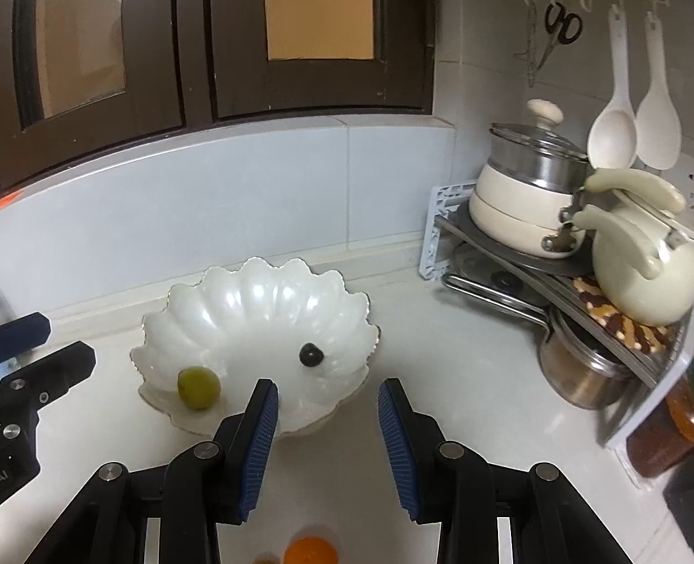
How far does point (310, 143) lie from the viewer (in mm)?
414

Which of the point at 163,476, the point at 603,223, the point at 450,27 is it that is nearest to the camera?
the point at 163,476

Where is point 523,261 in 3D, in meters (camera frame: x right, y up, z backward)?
(0.212, 0.026, -0.360)

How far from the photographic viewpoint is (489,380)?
38.3cm

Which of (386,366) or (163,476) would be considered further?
(386,366)

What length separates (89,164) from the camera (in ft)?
1.109

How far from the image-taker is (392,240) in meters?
0.555

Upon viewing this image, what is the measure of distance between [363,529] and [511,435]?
0.194 meters

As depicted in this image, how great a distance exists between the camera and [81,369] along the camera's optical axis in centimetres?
11.2

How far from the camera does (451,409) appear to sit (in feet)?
1.143

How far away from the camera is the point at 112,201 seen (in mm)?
345

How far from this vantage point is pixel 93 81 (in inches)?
11.88

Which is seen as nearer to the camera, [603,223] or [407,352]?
[603,223]

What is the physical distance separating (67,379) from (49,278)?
40.8 cm

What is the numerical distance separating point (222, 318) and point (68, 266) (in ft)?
0.838

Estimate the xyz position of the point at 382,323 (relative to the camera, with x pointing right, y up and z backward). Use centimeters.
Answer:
(5.1, -5.8, -46.7)

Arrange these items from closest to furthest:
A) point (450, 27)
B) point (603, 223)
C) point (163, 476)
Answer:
point (163, 476) → point (603, 223) → point (450, 27)

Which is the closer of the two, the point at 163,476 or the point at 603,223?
the point at 163,476

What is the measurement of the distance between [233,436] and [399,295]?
0.452 m

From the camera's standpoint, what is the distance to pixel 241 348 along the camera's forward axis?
411 millimetres

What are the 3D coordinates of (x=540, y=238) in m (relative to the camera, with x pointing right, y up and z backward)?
(0.233, 0.054, -0.348)

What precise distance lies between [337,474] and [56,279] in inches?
18.63

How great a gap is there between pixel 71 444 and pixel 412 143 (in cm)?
62.7
